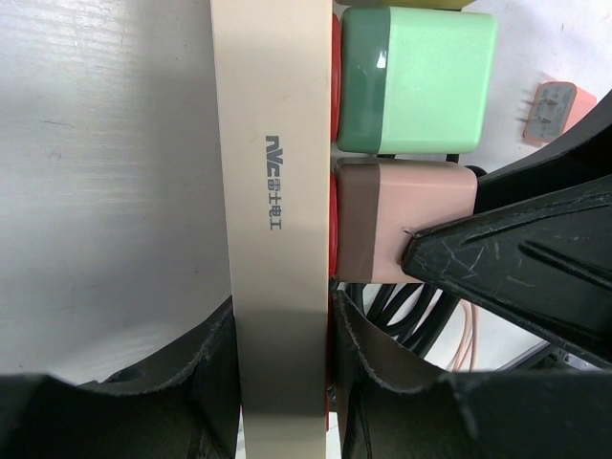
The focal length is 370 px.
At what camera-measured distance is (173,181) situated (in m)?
0.136

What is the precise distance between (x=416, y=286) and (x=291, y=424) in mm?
145

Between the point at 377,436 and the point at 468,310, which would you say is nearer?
the point at 377,436

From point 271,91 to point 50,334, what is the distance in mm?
113

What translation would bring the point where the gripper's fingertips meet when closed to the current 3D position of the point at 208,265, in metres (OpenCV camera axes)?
(-0.035, -0.011, 0.008)

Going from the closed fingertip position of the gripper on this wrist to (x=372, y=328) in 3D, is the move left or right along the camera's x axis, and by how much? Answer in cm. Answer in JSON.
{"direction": "right", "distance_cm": 2.5}

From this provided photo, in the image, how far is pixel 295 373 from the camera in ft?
0.387

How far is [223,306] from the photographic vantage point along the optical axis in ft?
0.403

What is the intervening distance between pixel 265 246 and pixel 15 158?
77mm

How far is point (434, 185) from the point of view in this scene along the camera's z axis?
11.8 centimetres

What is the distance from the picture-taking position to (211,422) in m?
0.082

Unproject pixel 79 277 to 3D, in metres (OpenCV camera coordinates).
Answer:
(-0.080, 0.016, 0.127)

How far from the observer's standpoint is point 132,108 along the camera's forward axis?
120mm

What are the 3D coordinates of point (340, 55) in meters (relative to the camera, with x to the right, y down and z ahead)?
(0.008, -0.050, 0.106)

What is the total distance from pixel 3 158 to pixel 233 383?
0.092 m

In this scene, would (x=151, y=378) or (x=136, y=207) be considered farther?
(x=136, y=207)

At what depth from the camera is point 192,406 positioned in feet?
0.223

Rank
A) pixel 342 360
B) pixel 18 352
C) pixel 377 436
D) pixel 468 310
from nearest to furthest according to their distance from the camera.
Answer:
pixel 377 436 < pixel 342 360 < pixel 18 352 < pixel 468 310

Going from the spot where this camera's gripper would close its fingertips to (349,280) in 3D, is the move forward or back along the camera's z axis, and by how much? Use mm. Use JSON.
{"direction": "back", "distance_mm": 20}

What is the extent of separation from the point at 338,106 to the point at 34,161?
0.091m

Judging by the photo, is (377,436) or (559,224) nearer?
(377,436)

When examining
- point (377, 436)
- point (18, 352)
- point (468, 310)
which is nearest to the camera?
point (377, 436)

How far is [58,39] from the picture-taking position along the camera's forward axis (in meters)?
0.103

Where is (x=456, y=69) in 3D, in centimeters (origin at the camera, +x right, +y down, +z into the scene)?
(4.2, -4.8, 10.8)

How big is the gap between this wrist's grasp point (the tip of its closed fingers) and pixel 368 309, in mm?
94

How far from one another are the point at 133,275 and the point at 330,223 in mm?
80

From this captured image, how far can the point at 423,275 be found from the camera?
0.117 m
